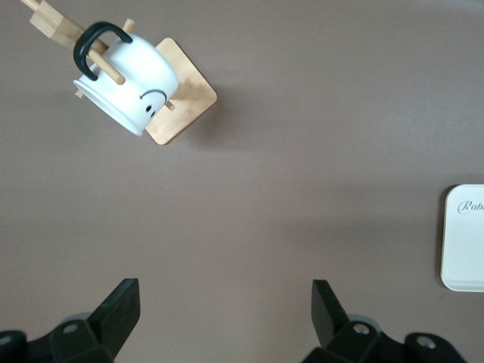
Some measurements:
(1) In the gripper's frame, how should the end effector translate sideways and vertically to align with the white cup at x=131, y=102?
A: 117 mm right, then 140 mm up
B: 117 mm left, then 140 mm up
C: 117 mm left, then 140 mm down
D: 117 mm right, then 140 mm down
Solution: B
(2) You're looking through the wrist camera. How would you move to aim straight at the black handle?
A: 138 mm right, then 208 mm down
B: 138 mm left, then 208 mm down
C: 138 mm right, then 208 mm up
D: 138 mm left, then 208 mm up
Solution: D
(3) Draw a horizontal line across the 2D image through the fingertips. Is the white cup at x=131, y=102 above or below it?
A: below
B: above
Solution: B
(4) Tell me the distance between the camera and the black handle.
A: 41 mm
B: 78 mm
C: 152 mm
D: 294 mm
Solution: D
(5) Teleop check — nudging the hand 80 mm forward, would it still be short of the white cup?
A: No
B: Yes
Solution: B
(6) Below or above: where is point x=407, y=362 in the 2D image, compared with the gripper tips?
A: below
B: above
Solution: A
